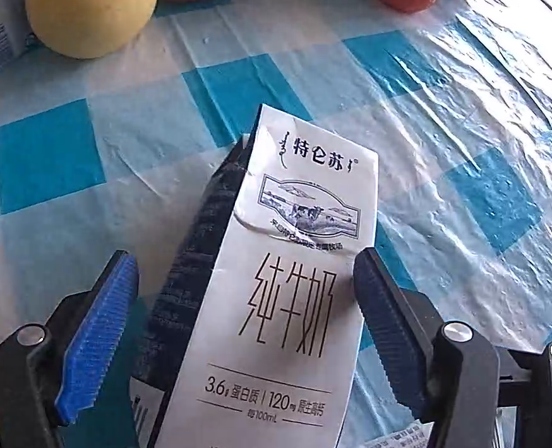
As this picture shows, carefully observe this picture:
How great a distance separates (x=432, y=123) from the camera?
217 millimetres

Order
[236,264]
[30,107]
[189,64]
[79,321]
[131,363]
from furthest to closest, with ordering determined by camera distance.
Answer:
[189,64] > [30,107] > [131,363] > [236,264] > [79,321]

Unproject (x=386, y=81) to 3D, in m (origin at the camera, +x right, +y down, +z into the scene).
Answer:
(0.071, -0.087, 0.226)

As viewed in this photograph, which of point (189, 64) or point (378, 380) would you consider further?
point (189, 64)

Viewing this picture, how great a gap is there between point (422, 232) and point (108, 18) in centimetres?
19.2

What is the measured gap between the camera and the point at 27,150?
0.538ft

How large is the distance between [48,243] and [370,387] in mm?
149

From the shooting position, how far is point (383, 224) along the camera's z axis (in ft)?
0.596

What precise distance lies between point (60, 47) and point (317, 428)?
8.41 inches

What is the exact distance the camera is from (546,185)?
0.702ft

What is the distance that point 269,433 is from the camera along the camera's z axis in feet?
0.325

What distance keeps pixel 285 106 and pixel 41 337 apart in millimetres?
168

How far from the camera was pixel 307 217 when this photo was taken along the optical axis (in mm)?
129

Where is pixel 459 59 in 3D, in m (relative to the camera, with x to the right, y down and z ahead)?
(0.142, -0.118, 0.251)

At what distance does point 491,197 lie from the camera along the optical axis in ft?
0.660

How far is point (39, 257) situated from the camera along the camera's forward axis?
14.5 cm

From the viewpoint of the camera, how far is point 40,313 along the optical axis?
0.136m

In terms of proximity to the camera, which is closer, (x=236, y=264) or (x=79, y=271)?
(x=236, y=264)

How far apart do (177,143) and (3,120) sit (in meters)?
0.102

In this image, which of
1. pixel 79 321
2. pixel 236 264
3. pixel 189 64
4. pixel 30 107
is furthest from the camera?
pixel 189 64

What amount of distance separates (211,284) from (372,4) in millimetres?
260

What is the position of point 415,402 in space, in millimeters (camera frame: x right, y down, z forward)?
(29, 39, 73)

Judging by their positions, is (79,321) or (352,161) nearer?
(79,321)
